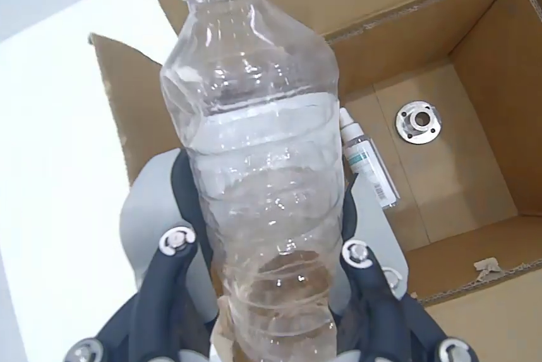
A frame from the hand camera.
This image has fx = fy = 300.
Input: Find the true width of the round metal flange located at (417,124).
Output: 59 millimetres
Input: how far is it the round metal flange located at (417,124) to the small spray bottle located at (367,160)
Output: 85 millimetres
